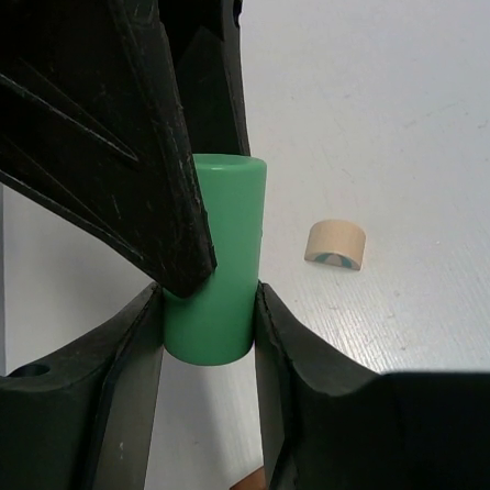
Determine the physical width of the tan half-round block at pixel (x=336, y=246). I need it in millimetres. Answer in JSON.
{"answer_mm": 42}

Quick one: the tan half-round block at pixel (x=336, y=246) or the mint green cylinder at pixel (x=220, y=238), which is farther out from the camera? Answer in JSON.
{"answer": "tan half-round block"}

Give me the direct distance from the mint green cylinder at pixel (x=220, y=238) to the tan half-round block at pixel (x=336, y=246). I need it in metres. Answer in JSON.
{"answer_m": 0.222}

